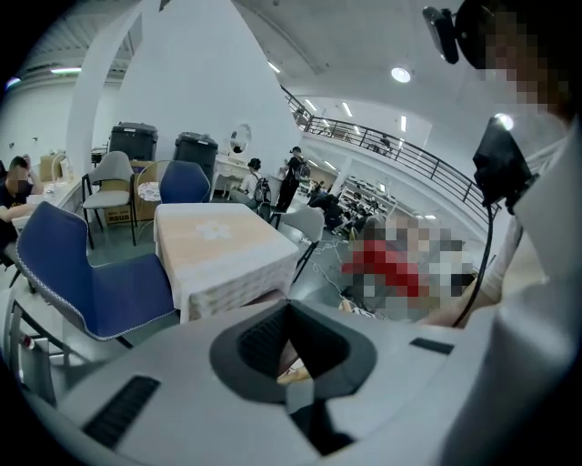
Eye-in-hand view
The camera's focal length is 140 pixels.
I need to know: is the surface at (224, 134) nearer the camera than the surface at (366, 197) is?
Yes.
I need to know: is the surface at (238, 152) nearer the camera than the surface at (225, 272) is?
No.
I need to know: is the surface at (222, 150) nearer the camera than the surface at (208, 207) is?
No.
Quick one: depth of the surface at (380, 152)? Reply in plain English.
The z-distance from the camera to the surface at (380, 152) is 3.94 meters.
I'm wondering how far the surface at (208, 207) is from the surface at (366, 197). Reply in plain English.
The direct distance between the surface at (366, 197) and the surface at (208, 207) works out to 4.97 meters.
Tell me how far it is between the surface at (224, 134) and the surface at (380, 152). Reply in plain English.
A string stretched from the surface at (224, 134) to the surface at (380, 152) would measure 4.97 meters.
